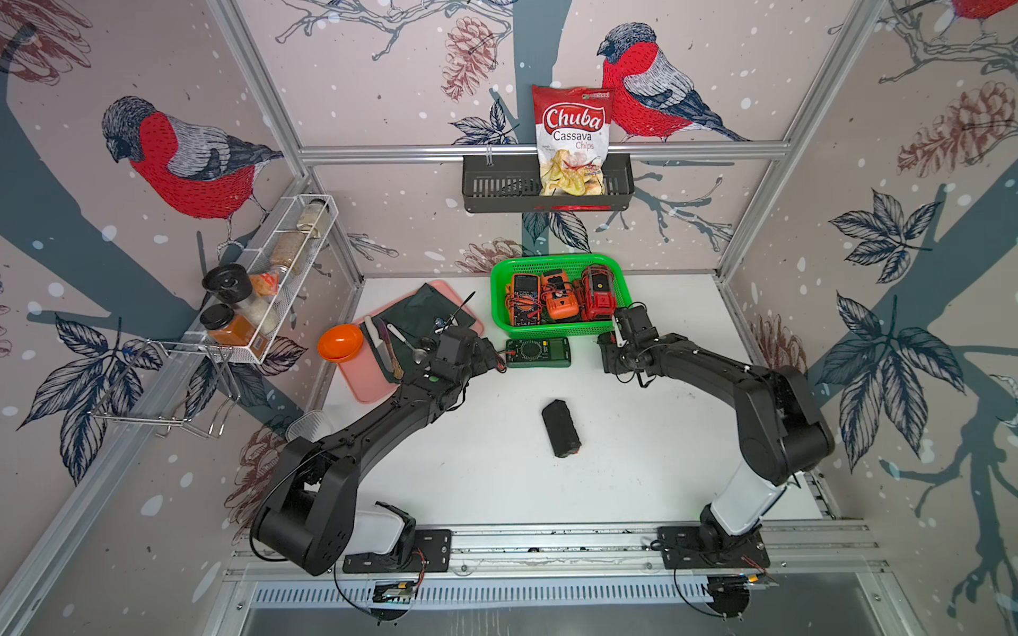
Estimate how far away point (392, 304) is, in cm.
115.6
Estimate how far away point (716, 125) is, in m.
0.938
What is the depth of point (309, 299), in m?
1.025
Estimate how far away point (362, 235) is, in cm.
117.4
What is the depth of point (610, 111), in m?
0.844
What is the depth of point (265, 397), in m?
0.855
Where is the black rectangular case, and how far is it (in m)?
(564, 439), 0.870 m
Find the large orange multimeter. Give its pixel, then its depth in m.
(561, 300), 1.047 m
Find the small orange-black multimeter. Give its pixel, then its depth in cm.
(523, 292), 106.8 cm
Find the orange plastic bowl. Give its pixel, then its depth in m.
(341, 342), 1.015 m
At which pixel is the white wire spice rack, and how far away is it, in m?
(260, 285), 0.695 m
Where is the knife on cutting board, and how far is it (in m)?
(379, 334), 1.082 m
